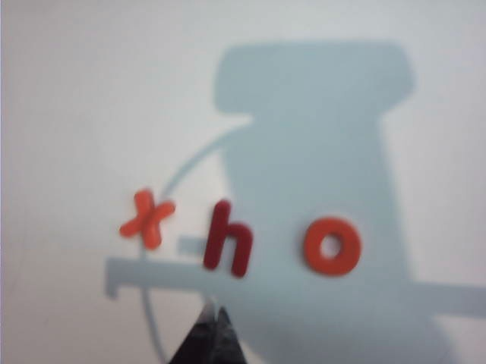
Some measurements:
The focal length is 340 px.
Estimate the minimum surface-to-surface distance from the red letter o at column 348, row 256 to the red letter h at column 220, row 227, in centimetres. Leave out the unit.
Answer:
2.3
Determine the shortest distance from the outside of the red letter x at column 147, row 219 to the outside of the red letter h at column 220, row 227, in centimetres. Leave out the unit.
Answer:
1.9
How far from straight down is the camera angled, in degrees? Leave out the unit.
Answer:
11
